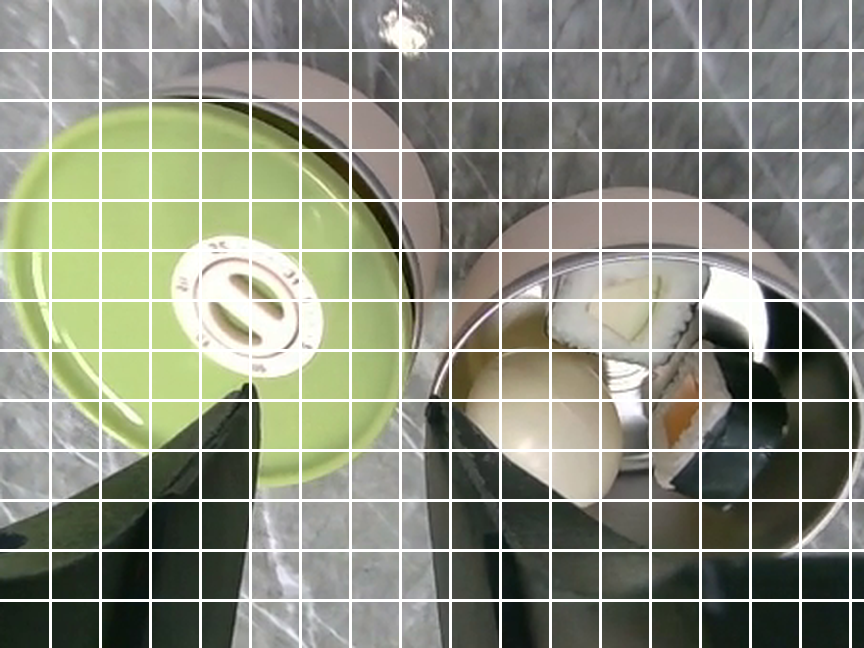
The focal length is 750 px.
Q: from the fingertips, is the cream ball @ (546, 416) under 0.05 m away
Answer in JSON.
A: {"result": false}
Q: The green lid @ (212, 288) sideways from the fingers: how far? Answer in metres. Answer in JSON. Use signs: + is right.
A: {"right_m": -0.038}
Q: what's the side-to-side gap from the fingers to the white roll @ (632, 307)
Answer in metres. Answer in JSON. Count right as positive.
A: {"right_m": 0.083}
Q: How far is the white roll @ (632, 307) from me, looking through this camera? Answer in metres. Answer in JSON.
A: {"result_m": 0.224}
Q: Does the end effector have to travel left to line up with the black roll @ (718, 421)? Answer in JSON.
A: {"result": false}
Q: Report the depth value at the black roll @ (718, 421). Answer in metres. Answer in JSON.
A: {"result_m": 0.219}
